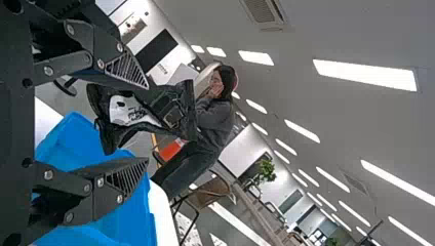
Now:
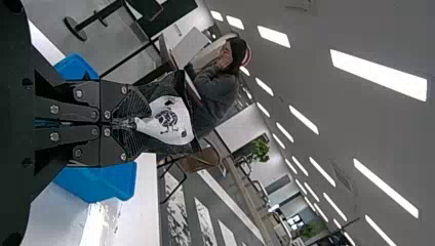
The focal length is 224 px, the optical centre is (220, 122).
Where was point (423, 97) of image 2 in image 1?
[413, 88]
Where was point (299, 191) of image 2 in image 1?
[313, 204]
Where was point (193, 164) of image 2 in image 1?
[203, 198]
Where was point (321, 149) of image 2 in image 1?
[326, 156]
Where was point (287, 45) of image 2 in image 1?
[271, 63]
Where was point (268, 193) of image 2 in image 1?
[283, 212]
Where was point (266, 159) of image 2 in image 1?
[273, 177]
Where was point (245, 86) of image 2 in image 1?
[238, 109]
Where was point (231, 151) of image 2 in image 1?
[236, 176]
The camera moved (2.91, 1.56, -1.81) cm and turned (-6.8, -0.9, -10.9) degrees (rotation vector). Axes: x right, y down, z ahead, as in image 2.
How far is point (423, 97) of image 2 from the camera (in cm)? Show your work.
In image 1: (413, 88)
Lens distortion: small
Corrected for the turn = (413, 88) rotated by (6.8, 0.9, 10.9) degrees = (428, 99)
Parallax in x = 428 - 423 = 5 px, too small to triangulate
Depth ~ 200.7 cm
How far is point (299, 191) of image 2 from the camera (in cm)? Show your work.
In image 1: (313, 204)
Lens distortion: small
Corrected for the turn = (313, 204) rotated by (6.8, 0.9, 10.9) degrees = (299, 191)
Parallax in x = 299 - 299 = 0 px, too small to triangulate
Depth ~ 744.0 cm
